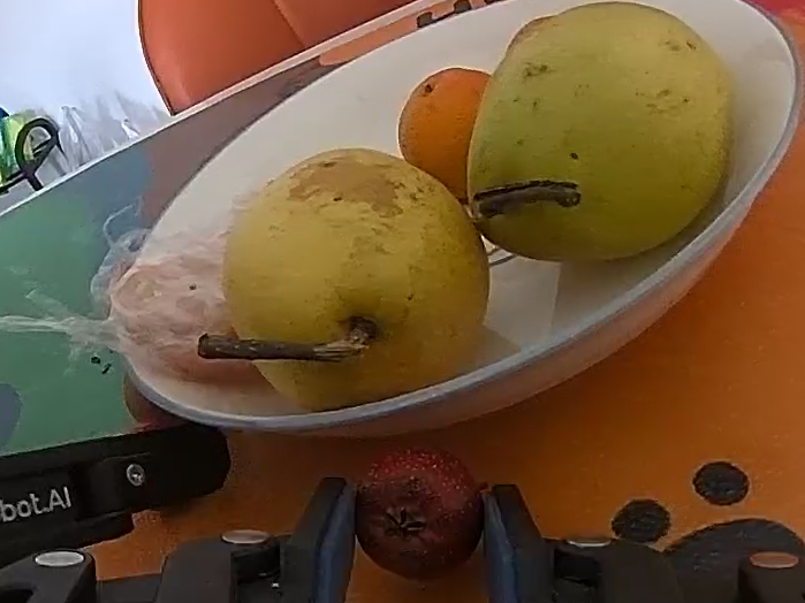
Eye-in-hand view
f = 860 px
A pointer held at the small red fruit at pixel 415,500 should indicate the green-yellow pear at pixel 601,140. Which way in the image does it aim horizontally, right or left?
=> right
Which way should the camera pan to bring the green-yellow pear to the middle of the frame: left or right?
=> right
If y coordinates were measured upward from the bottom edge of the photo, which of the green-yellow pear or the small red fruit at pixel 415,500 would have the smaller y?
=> the small red fruit
